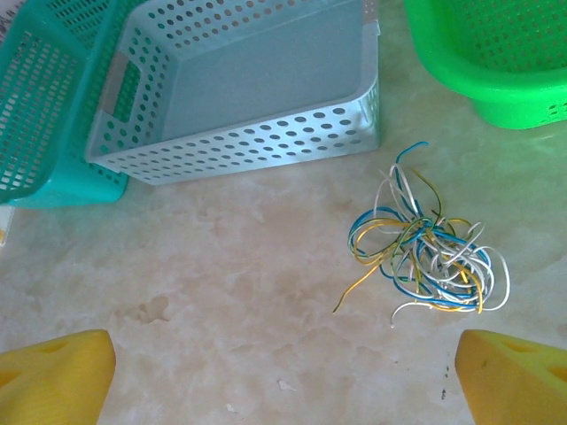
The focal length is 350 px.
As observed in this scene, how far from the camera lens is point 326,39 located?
0.367 meters

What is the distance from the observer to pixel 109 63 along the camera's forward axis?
386mm

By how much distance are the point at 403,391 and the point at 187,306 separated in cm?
20.4

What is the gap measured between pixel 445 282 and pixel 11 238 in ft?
1.954

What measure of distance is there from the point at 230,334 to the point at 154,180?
195 mm

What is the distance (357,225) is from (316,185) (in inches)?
2.23

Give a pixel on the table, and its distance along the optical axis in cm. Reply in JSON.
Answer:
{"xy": [221, 291], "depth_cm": 32.4}

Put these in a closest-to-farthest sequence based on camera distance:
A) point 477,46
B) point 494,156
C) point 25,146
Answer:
point 494,156 → point 477,46 → point 25,146

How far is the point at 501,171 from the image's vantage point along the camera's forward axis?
251mm

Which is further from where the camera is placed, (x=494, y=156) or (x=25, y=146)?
(x=25, y=146)

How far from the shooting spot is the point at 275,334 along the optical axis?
0.287m

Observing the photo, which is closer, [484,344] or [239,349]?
[484,344]

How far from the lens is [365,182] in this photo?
29.7 cm

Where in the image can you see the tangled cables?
[425, 257]

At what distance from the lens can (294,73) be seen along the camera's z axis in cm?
37.1

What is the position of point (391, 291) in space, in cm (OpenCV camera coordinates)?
(8.0, 5.6, 25.8)

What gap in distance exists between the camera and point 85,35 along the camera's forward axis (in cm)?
56.4

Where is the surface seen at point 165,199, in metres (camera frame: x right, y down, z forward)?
(-0.136, -0.019, 0.400)

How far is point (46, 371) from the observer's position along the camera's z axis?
6.9 cm
